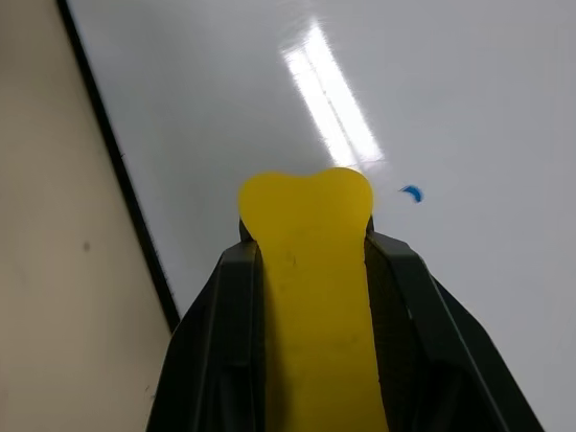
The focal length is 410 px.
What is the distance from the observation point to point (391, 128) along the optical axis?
132 mm

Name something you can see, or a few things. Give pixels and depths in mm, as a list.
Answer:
- eraser (309, 276): 91 mm
- drawings (413, 194): 128 mm

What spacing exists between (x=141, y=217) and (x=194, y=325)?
2.94 inches

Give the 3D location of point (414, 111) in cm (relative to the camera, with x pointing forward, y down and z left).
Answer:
(13.2, -3.3, -4.0)

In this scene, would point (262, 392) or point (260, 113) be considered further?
point (260, 113)

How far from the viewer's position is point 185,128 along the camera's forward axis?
13.7cm

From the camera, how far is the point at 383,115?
0.434ft

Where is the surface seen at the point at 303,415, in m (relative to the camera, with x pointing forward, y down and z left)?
(0.081, 0.039, -0.003)

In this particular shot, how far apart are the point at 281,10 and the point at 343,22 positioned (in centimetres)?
2.2

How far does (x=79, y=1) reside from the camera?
0.149 m

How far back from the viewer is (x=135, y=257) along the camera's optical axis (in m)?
0.133

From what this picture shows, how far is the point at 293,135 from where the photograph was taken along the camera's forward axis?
0.440 ft

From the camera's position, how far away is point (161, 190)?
0.441 ft

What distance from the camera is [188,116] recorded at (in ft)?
0.453

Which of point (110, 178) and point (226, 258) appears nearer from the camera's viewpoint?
point (226, 258)

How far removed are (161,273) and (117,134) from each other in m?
0.051
